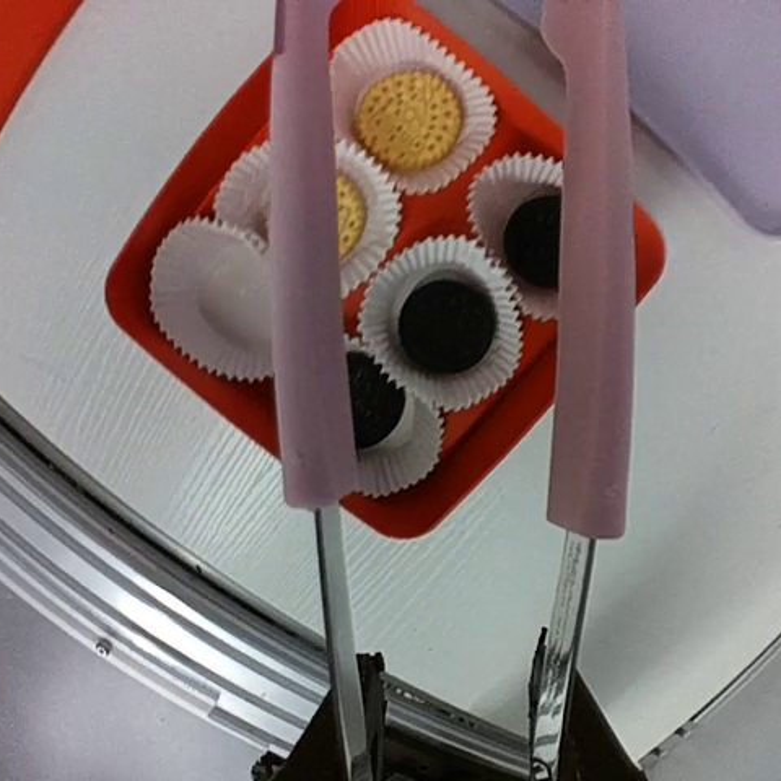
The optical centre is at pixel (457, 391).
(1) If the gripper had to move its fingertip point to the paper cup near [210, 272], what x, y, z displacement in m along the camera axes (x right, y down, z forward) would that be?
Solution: -0.121, -0.111, 0.162
